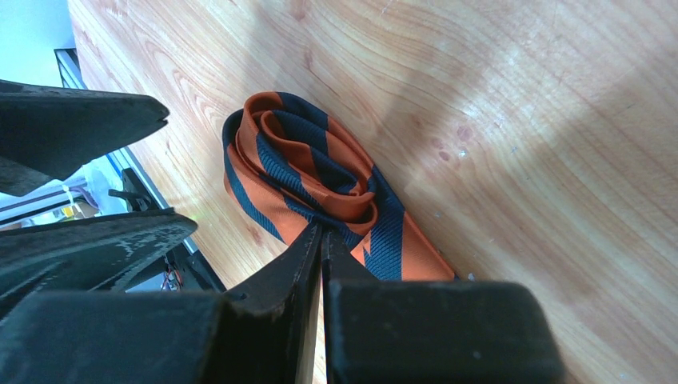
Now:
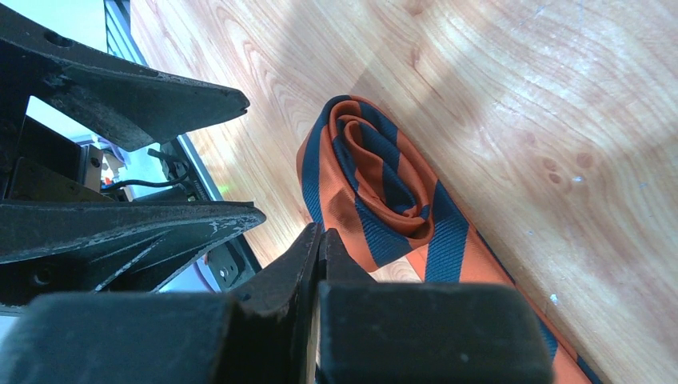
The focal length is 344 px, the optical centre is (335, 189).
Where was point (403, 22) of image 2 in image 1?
[292, 28]
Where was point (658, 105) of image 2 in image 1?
[506, 69]
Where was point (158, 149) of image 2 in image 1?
[121, 188]
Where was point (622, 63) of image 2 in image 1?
[469, 34]
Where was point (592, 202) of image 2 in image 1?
[479, 174]
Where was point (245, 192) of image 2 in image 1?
[201, 219]
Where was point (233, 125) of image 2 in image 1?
[179, 153]
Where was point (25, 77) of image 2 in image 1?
moved
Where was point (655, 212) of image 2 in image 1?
[530, 174]
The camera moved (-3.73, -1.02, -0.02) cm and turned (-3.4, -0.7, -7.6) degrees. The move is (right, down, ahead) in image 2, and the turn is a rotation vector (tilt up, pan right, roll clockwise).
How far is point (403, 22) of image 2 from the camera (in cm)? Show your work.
Same point in image 1: (292, 28)
Lens distortion: small
Without the rotation = (292, 28) rotated by (3.4, 0.7, 7.6) degrees = (319, -2)
Shift in x = 319 - 403 = -84 px
Pixels from centre = 319 - 335 = -16 px
Depth = (focal length · move right - pixels from centre · move ahead) / shift = (344 · (-3.73) - (-16) · (-0.02)) / (-84) = (-1283.12 - 0.32) / (-84) = -1283.44 / (-84) = 15.3 cm
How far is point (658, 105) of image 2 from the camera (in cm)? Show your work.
Same point in image 1: (506, 69)
Lens distortion: small
Without the rotation = (506, 69) rotated by (3.4, 0.7, 7.6) degrees = (531, 70)
Shift in x = 531 - 658 = -127 px
Pixels from centre = 531 - 335 = 196 px
Depth = (focal length · move right - pixels from centre · move ahead) / shift = (344 · (-3.73) - 196 · (-0.02)) / (-127) = (-1283.12 - (-3.92)) / (-127) = -1279.2 / (-127) = 10.1 cm
